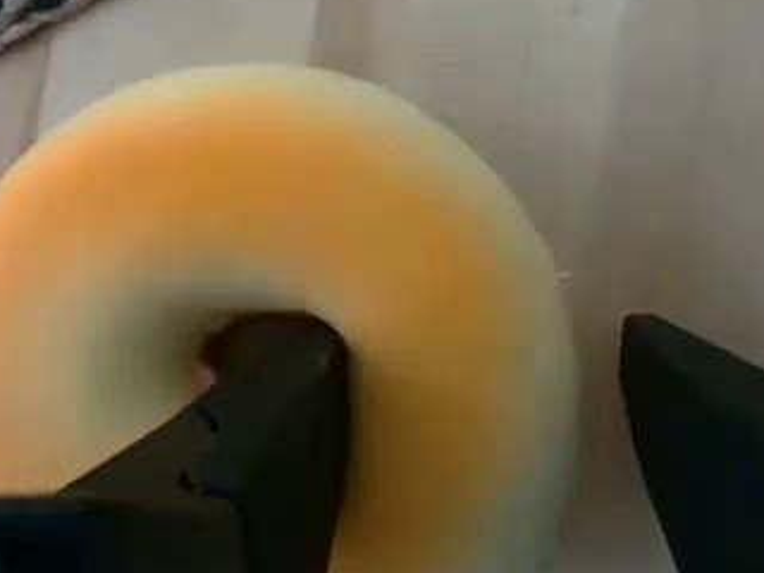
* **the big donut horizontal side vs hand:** Left
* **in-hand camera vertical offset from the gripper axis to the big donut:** 26mm up
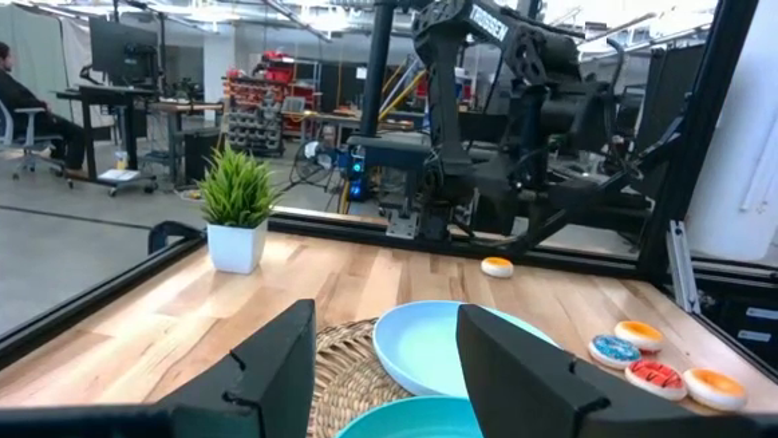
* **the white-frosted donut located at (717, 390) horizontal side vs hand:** Right
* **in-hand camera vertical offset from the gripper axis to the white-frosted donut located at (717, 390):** 191mm down
